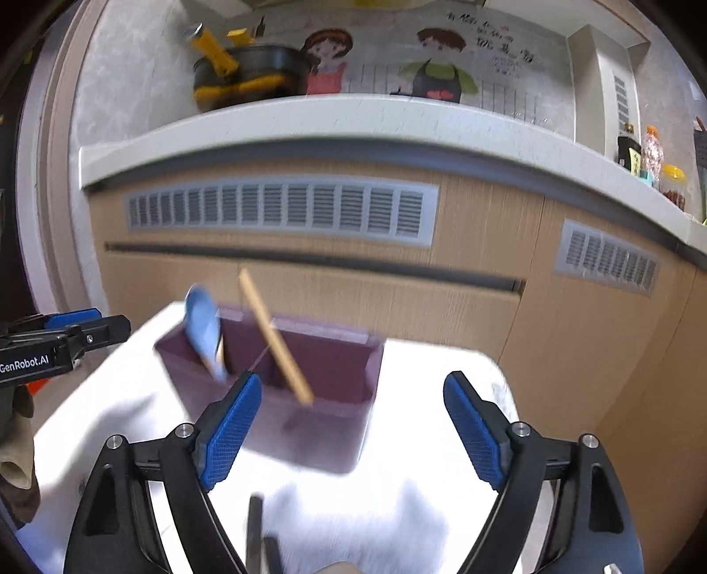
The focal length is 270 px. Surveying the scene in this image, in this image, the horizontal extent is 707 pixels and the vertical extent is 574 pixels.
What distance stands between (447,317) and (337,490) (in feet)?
0.919

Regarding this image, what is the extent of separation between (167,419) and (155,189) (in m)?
0.398

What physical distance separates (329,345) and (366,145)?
0.812 ft

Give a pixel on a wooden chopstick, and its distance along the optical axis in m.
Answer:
(276, 337), 0.227 m

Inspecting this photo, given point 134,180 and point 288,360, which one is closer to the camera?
point 288,360

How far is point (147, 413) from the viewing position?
229 millimetres

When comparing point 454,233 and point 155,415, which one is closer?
point 155,415

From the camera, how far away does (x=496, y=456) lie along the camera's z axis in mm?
62

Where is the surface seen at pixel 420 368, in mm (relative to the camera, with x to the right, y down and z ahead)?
(93, 93, 350)

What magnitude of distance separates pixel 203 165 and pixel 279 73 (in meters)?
0.315

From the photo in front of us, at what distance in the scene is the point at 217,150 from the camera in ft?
1.085

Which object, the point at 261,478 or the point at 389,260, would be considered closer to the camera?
the point at 261,478

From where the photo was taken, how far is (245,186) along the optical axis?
35.0 cm

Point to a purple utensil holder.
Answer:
[318,397]

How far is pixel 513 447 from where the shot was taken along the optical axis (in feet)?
0.206

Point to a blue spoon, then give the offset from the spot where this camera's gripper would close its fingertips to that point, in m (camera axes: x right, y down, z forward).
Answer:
(203, 329), offset (-0.137, -0.009, 0.095)

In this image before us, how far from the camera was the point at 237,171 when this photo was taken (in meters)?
0.342

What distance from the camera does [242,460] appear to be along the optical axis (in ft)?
0.686

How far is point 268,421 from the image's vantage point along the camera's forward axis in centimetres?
18.0

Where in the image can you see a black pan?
(248,74)

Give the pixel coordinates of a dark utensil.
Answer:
[255, 530]

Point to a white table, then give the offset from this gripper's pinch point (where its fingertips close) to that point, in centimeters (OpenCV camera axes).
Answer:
(420, 441), offset (6.9, 10.9, 11.5)

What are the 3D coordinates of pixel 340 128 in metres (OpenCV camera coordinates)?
(-0.013, -0.203, 0.277)
